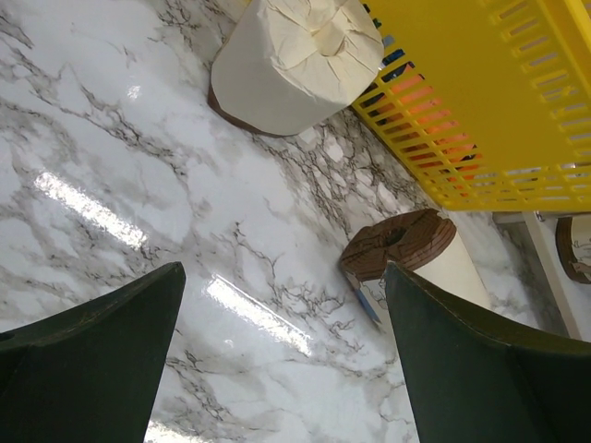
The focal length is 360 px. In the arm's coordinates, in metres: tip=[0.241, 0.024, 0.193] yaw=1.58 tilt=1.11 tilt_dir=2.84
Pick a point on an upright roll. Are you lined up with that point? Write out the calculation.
Upright roll: pixel (295, 61)
Going straight down, the gripper lands at: (174, 275)
Offset right in the picture ≈ 0.047 m
Offset up in the picture ≈ 0.149 m
Picture right, in the arm's axes = (cos(yaw), sin(yaw)) = (cos(1.58), sin(1.58)) = (-0.009, 1.000)
Picture up, in the arm's axes = (-sin(yaw), cos(yaw)) = (-1.000, -0.009)
Move = offset right · picture right + offset up · picture up = 0.047 · (-0.009, 1.000) + 0.149 · (-1.000, -0.009) = (-0.149, 0.046) m
Target = tip + move = (0.241, 0.024) + (-0.149, 0.046) = (0.092, 0.070) m
Distance to move = √((-0.149)² + 0.046²) = 0.156 m
Lined up (within 0.02 m)? 0.156 ≥ 0.02, so no
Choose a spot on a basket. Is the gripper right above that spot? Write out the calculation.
Basket: pixel (480, 92)
Going straight down, the gripper lands at: (174, 275)
Offset right in the picture ≈ 0.210 m
Offset up in the picture ≈ 0.155 m
Picture right, in the arm's axes = (cos(yaw), sin(yaw)) = (cos(1.58), sin(1.58)) = (-0.009, 1.000)
Picture up, in the arm's axes = (-sin(yaw), cos(yaw)) = (-1.000, -0.009)
Move = offset right · picture right + offset up · picture up = 0.210 · (-0.009, 1.000) + 0.155 · (-1.000, -0.009) = (-0.157, 0.209) m
Target = tip + move = (0.241, 0.024) + (-0.157, 0.209) = (0.084, 0.233) m
Distance to move = √((-0.157)² + 0.209²) = 0.261 m
Lined up (within 0.02 m)? 0.261 ≥ 0.02, so no
